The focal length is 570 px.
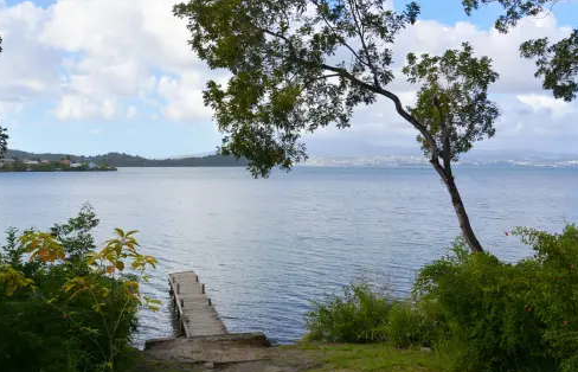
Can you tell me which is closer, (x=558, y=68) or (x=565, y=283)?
(x=565, y=283)

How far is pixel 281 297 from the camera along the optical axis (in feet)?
75.9

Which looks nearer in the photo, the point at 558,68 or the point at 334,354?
the point at 334,354

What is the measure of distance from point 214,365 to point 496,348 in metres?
4.76

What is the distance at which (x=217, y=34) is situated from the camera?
470 inches

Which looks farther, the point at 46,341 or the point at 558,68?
the point at 558,68

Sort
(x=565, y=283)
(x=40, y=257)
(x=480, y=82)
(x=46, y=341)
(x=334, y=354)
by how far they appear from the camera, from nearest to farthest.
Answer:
(x=46, y=341), (x=40, y=257), (x=565, y=283), (x=334, y=354), (x=480, y=82)

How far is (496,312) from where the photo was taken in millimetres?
7769

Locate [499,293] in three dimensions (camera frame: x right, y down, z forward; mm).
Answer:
(2835, 1448, 7732)

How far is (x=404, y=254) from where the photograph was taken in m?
33.1

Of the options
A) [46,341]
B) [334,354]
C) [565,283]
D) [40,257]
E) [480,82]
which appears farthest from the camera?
[480,82]

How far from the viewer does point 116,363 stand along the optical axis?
24.6 feet

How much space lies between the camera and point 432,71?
523 inches

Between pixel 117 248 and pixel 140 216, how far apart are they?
5539cm

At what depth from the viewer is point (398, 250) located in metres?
34.5

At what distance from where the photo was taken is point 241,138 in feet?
37.7

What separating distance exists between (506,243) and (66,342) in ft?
113

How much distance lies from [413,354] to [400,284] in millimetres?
14427

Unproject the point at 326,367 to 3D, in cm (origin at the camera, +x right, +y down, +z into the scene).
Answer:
(64, 312, 972)

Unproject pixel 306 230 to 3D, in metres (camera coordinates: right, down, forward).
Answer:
(1.38, 3.59, 45.92)

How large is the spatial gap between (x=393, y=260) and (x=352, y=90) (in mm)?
19801

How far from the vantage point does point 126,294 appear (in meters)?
5.93

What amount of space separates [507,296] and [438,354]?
6.28 ft
